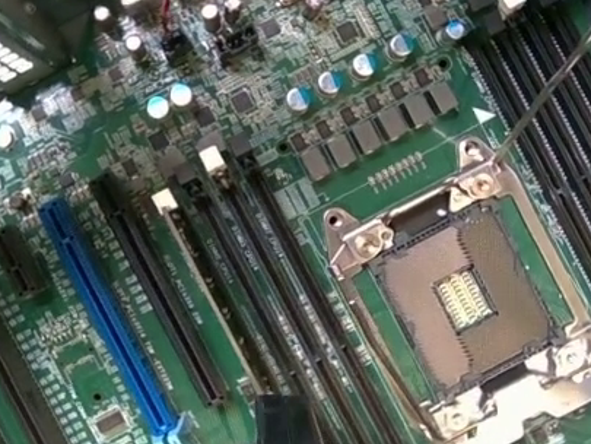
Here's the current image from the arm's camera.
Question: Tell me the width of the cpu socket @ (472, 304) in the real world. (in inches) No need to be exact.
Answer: I'd put it at 3in.

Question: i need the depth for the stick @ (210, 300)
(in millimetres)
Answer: About 206mm from the camera.

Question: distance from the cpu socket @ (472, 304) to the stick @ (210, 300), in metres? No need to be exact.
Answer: That's roughly 0.10m.

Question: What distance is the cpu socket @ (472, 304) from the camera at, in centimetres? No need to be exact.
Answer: Maybe 21cm.

